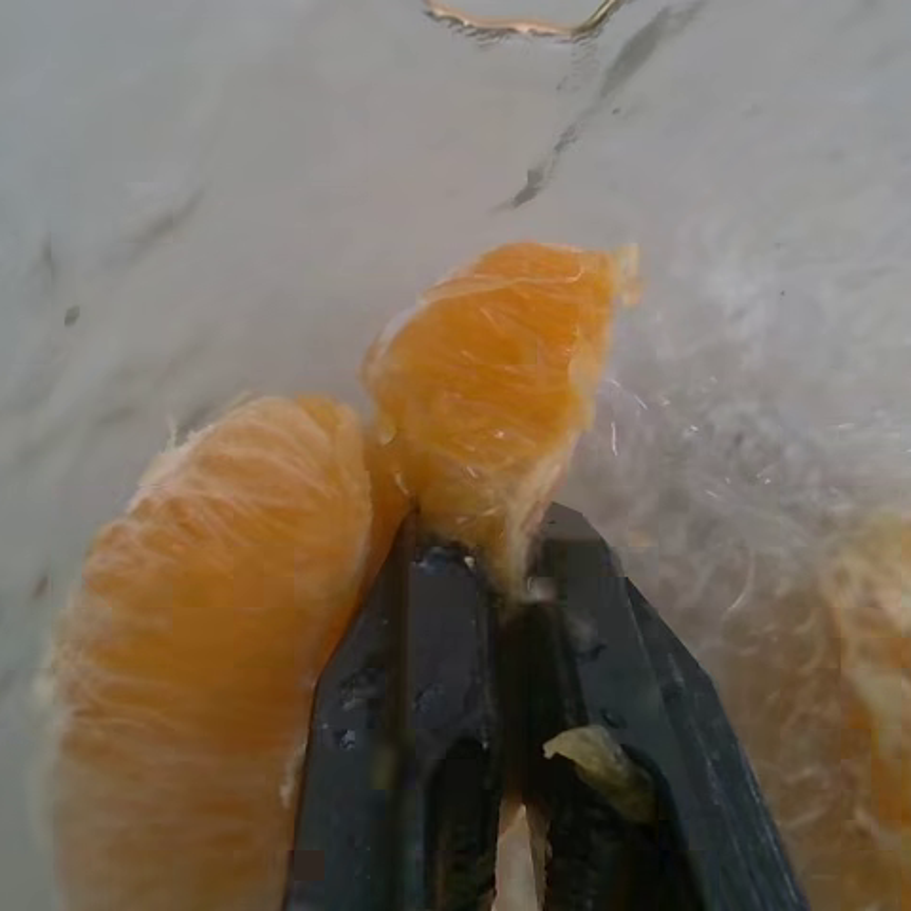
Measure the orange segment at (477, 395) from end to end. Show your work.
Physical size ≈ 3.5 cm
Edge pixels: (425, 524), (539, 243)
Size in pixels = √((539 - 425)² + (524 - 243)²) = 303 px
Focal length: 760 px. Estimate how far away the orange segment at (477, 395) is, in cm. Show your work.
Distance = focal length · physical size / size in pixels = 760 · 3.5 / 303 = 8.8 cm
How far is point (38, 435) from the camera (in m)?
0.108
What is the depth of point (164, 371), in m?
0.111
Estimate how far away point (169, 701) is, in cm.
7.3
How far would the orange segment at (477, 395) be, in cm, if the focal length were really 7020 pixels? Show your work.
Distance = focal length · physical size / size in pixels = 7020 · 3.5 / 303 = 81.1 cm
